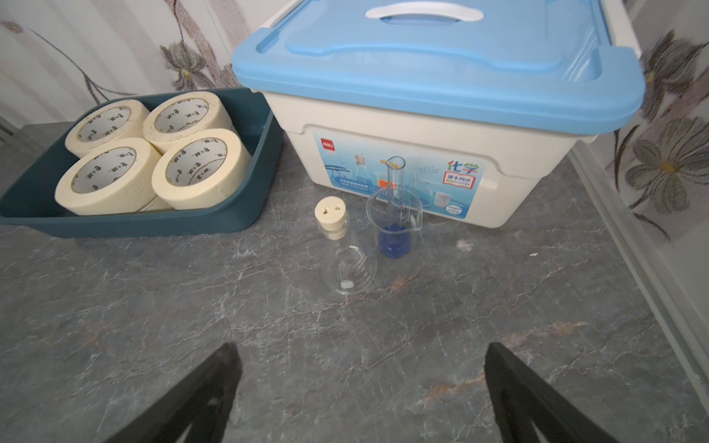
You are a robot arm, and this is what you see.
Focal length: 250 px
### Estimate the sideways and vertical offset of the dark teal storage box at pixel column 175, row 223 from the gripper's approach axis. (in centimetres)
23.5cm to the left and 6.2cm down.

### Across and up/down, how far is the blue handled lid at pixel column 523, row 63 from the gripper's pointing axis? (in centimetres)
11.8cm to the right and 9.9cm up.

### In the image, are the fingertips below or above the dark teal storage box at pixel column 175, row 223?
Below.

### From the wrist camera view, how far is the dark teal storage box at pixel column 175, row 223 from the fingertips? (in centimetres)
32.4cm.

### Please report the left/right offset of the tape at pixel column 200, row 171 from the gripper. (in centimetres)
22.5cm to the left.

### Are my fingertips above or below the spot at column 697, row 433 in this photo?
Above.

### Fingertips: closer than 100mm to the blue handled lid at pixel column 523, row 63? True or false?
False.

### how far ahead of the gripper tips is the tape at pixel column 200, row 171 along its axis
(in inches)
10.8in.

